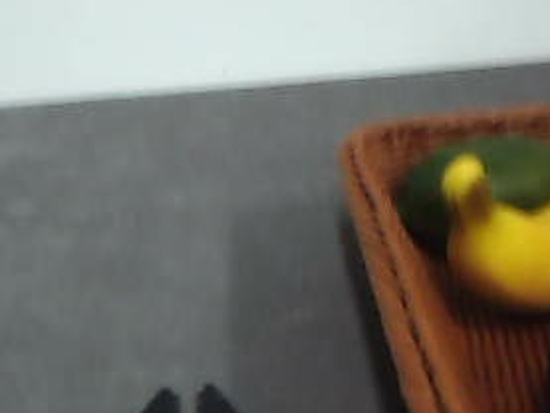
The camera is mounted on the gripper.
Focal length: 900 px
- Camera-to-point (231, 235) range?
- 50.5 cm
- How far into the scene is point (173, 324), counting from the camera?
- 42.3 cm
- which one closer to camera, point (463, 275) or the green fruit seen at (521, 169)?
- point (463, 275)
- I'm trying to tell which is farther from the camera, point (116, 136) or point (46, 324).
- point (116, 136)
- Looking at this photo, what's the depth of point (8, 292)?
- 45.9 cm
- Work out how far point (177, 267) is from the camera's viewpoint.
- 47.4 cm
